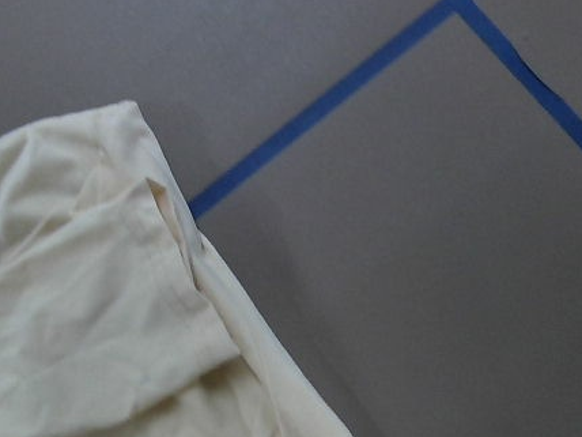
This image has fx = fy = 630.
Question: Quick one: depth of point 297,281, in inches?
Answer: 12.5 inches.

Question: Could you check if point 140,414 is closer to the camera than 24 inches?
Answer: Yes.

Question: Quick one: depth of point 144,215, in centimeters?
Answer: 31.2 centimeters.

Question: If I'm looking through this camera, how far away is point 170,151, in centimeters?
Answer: 33.1 centimeters.

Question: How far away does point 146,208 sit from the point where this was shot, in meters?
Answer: 0.312 meters.

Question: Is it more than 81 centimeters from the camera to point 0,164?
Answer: No.

